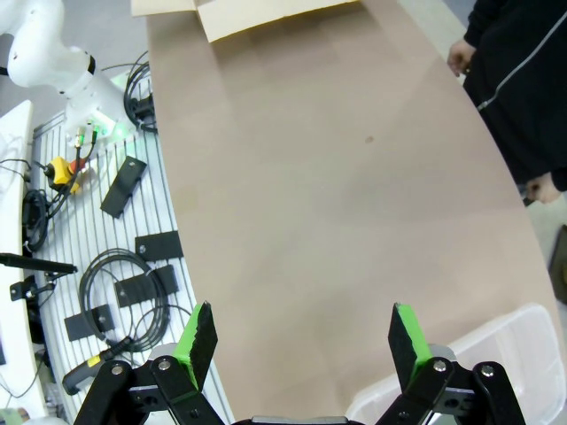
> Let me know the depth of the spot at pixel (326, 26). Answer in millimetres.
Approximately 598 millimetres.
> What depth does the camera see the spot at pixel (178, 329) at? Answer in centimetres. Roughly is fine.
I'd estimate 62 centimetres.
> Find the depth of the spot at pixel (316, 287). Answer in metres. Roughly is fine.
It's about 0.48 metres away.
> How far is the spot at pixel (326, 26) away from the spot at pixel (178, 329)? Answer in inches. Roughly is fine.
approx 28 inches
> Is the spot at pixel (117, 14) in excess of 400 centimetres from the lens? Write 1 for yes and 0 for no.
0
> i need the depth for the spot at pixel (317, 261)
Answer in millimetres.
Close to 485 millimetres.
